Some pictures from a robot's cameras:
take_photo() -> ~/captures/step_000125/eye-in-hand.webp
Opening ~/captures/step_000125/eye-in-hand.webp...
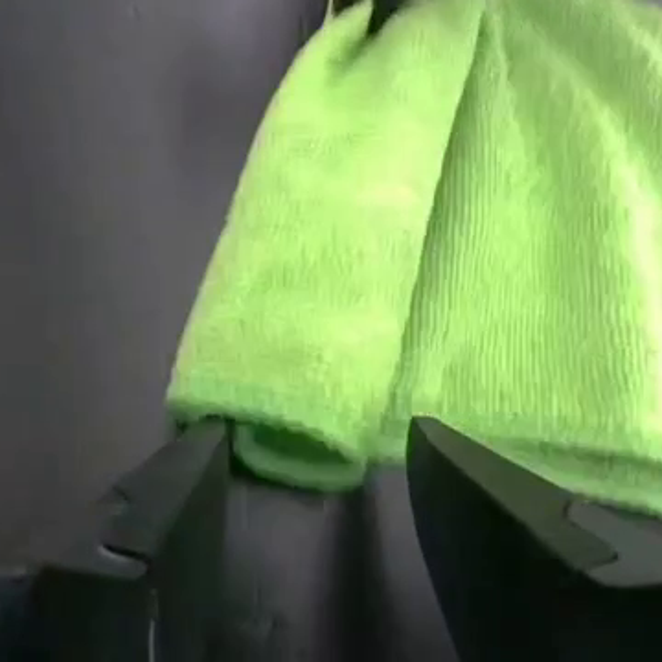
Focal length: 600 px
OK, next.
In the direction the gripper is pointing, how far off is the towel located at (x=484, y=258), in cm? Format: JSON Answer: {"value_cm": 5.5}
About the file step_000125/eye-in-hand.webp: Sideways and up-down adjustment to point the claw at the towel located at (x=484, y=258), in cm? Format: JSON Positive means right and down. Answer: {"right_cm": 4.5, "down_cm": -2.0}
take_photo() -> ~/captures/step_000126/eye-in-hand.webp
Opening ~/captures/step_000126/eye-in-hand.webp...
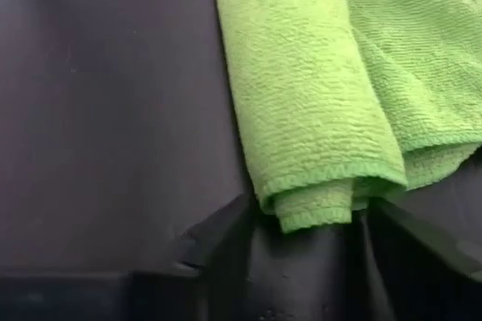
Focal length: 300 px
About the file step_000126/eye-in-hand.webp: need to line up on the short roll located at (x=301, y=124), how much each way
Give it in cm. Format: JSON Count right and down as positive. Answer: {"right_cm": -0.5, "down_cm": -3.0}
